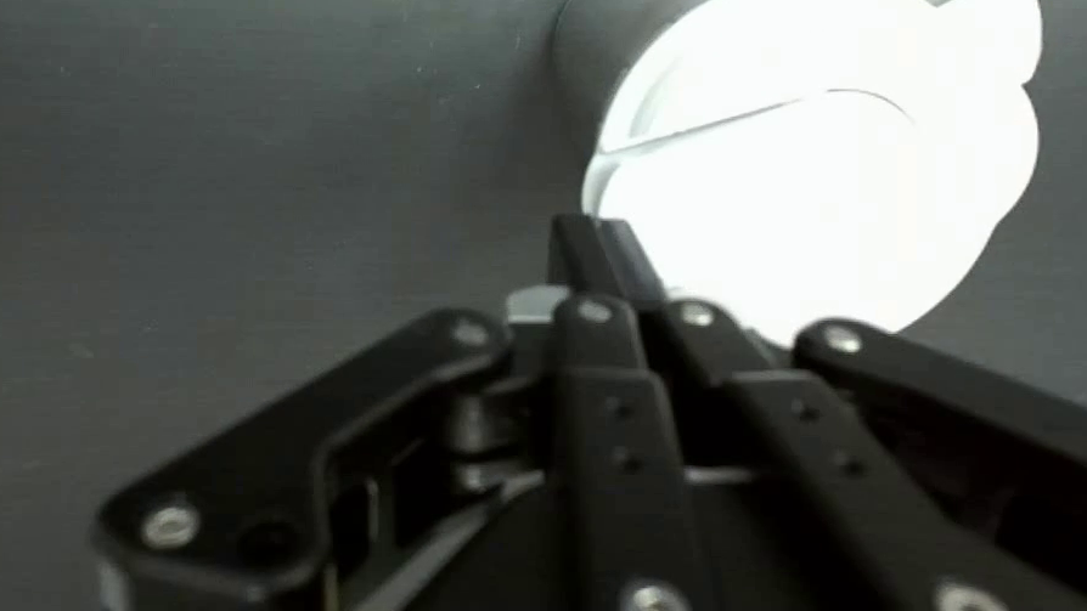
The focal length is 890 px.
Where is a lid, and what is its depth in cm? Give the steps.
Location: (820, 175)
Endpoints: (590, 154), (1038, 131)
Size in pixels = sqrt((1038 - 590)^2 + (154 - 131)^2) = 449 px
Physical size ≈ 9.3 cm
Distance from the camera = focal length * physical size / size in pixels = 890 * 9.3 / 449 = 18.4 cm
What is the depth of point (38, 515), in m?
0.534
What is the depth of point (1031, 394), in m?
0.110
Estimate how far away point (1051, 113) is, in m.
0.417
